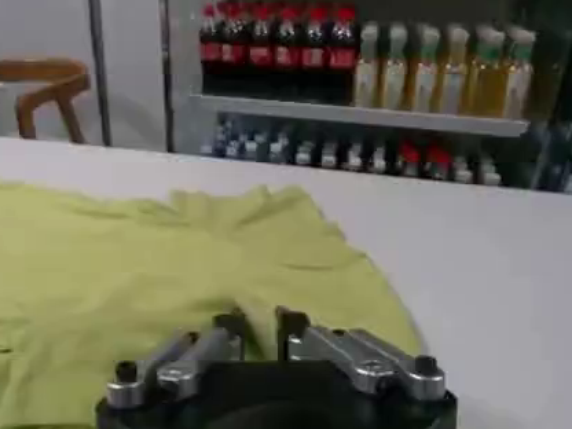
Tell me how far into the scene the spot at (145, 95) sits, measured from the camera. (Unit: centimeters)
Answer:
196.3
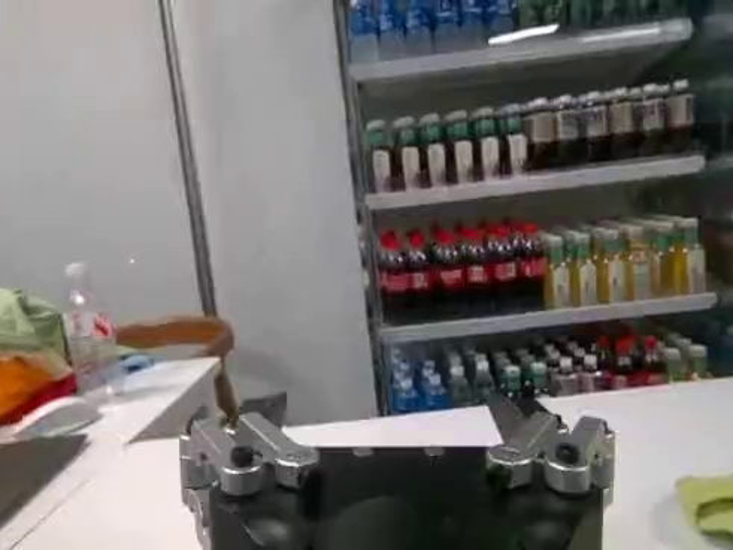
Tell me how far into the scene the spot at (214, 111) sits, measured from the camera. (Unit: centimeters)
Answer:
185.4
